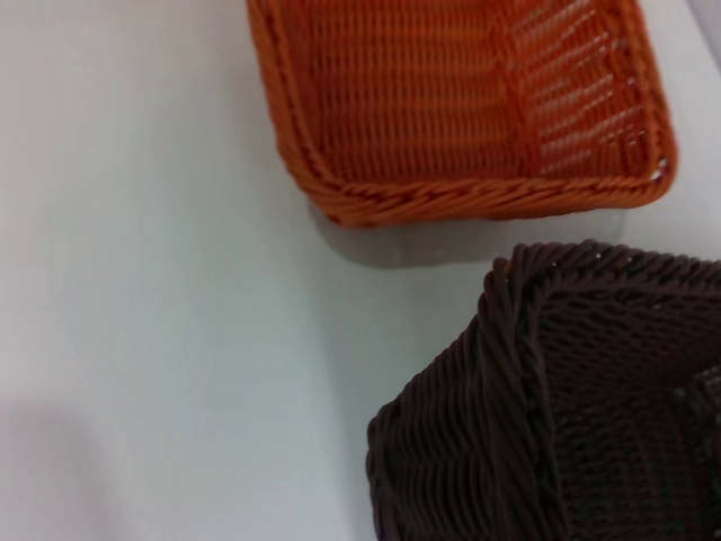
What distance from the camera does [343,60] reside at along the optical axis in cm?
39.2

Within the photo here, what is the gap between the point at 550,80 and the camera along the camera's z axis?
15.66 inches

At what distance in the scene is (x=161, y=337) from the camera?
336mm

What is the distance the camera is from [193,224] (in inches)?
14.02

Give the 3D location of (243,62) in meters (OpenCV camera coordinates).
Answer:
(-0.070, -0.119, 0.388)

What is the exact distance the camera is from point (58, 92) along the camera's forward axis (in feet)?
1.165

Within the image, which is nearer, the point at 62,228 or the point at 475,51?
the point at 62,228

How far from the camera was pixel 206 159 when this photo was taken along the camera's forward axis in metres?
0.367

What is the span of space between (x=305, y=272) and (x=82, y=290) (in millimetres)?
110

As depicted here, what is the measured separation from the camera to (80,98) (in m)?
0.358

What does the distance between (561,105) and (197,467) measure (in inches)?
10.85

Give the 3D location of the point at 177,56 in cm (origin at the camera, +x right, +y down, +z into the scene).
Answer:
(-10.5, -11.8, 37.8)

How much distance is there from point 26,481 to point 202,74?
223mm

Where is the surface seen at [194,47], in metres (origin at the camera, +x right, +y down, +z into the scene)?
(-0.097, -0.125, 0.382)

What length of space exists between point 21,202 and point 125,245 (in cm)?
5.2

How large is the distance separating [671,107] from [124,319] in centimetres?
37.9

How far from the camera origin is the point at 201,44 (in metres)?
0.384

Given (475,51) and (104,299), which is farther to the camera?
(475,51)

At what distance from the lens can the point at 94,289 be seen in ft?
1.097

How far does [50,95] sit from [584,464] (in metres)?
0.340
